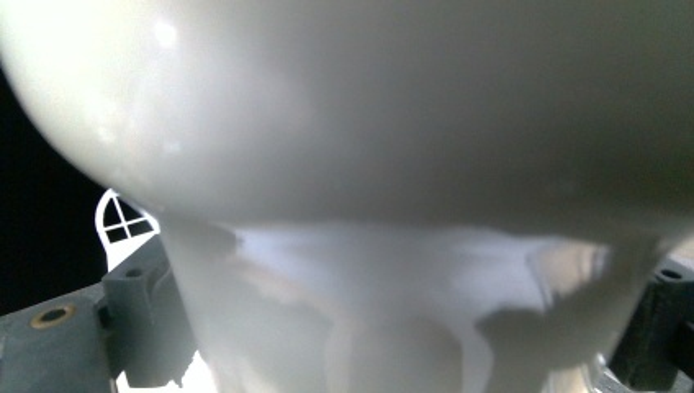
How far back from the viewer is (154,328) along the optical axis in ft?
0.22

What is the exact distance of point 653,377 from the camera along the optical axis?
0.07 m

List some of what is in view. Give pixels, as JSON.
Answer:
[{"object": "tumbler", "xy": [393, 164]}]

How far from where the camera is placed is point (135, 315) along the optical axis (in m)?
0.07
